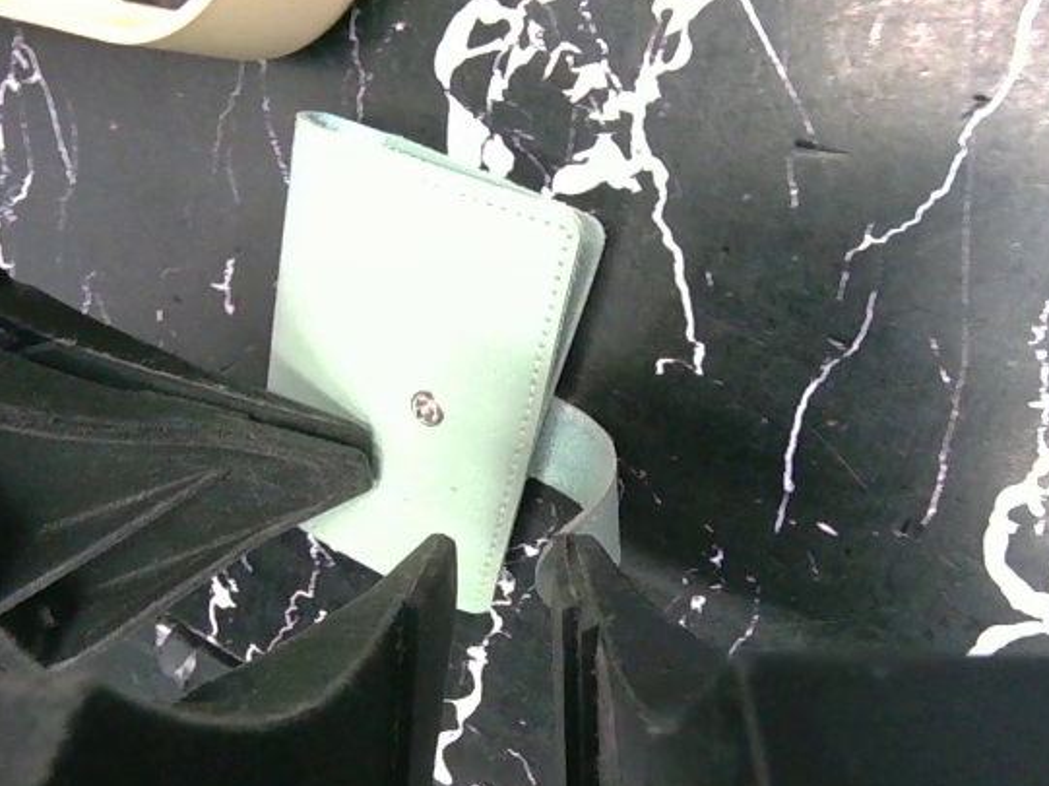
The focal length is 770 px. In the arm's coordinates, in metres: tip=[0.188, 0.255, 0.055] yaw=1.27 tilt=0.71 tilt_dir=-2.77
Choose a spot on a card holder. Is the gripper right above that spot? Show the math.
Card holder: at (433, 290)
Going straight down, the gripper lands at: (580, 485)
Error right in the image: about -0.029 m
Error up in the image: about 0.046 m
Image right, in the arm's axes = (cos(yaw), sin(yaw)) = (cos(1.27), sin(1.27)) = (0.296, 0.955)
Image up, in the arm's axes = (-sin(yaw), cos(yaw)) = (-0.955, 0.296)
Move = error right * image right + error up * image up = -0.029 * (0.296, 0.955) + 0.046 * (-0.955, 0.296) = (-0.053, -0.014) m
Target = tip + move = (0.188, 0.255) + (-0.053, -0.014) = (0.135, 0.241) m
Distance to move = sqrt((-0.053)^2 + (-0.014)^2) = 0.055 m
Lined up (within 0.02 m)? 0.055 >= 0.02, so no
